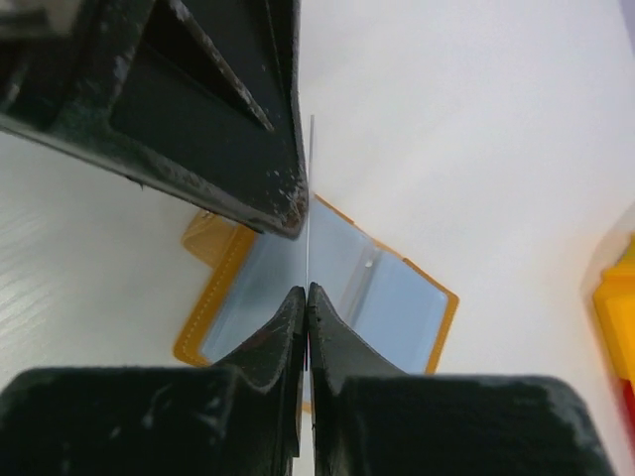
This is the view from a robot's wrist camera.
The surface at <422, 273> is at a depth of 25.2cm.
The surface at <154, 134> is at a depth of 6.7cm.
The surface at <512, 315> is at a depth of 30.6cm.
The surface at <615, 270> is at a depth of 38.9cm.
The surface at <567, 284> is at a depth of 35.5cm.
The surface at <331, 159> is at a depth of 22.2cm.
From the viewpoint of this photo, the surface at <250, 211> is 9.7cm away.
